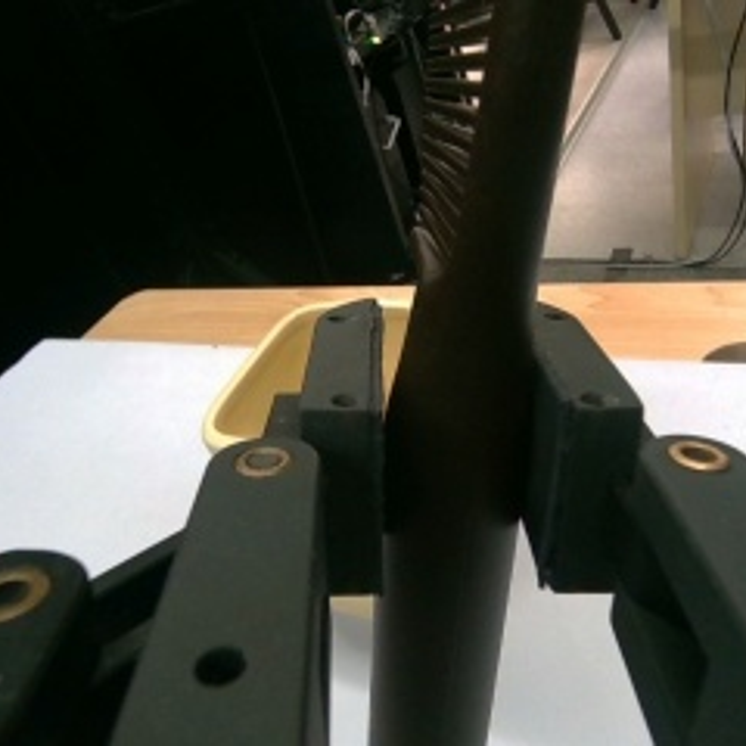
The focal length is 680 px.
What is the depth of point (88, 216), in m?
1.387
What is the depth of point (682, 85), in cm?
129.6
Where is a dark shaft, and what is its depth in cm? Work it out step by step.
Location: (461, 396)
Opposite edges: (403, 363), (532, 379)
Apparent span = √((532 - 403)² + (379 - 363)²) = 130 px
Real span ≈ 1.7 cm
Distance from the camera = focal length · real span / apparent span = 680 · 1.7 / 130 = 8.9 cm
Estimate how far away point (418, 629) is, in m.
0.098
